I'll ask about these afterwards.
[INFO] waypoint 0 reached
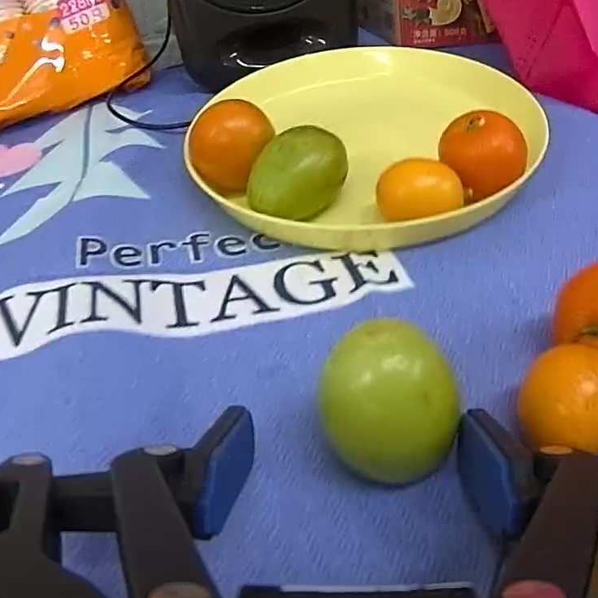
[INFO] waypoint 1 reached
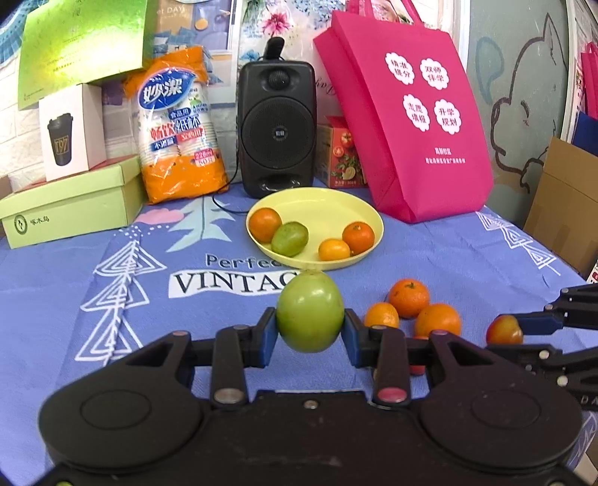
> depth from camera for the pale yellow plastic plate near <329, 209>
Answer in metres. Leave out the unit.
0.430
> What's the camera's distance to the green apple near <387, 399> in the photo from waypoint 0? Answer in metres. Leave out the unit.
0.136
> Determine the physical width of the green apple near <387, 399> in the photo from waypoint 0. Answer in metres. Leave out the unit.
0.036
